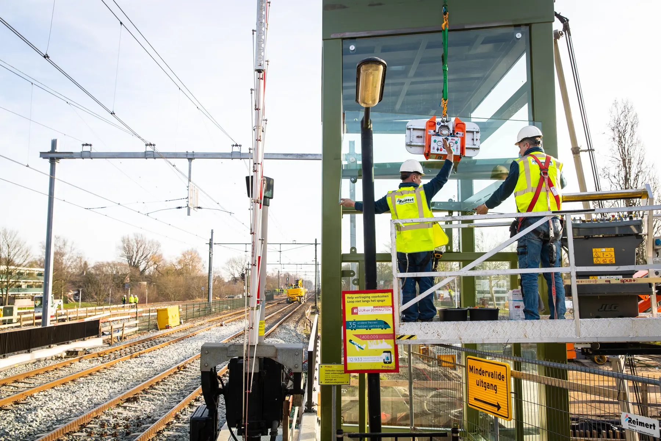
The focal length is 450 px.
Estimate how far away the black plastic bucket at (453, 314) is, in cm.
475.8
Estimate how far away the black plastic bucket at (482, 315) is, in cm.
478.1
